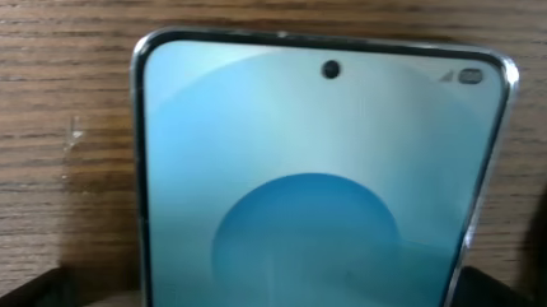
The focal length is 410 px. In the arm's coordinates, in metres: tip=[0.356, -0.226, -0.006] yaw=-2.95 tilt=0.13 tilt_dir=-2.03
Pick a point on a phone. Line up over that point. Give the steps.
Phone: pixel (318, 136)
Where the gripper would land: (262, 290)
Error right in the picture ≈ 0.011 m
Error up in the picture ≈ 0.038 m
Picture right, in the arm's axes = (cos(yaw), sin(yaw)) = (cos(-2.95), sin(-2.95)) = (-0.982, -0.190)
Picture up, in the arm's axes = (-sin(yaw), cos(yaw)) = (0.190, -0.982)
Move = error right × picture right + error up × picture up = 0.011 × (-0.982, -0.190) + 0.038 × (0.190, -0.982) = (-0.004, -0.039) m
Goal = tip + move = (0.356, -0.226) + (-0.004, -0.039) = (0.352, -0.265) m
Distance to move = √((-0.004)² + (-0.039)²) = 0.039 m
Lined up to begin with (within 0.02 m)? 0.039 ≥ 0.02, so no
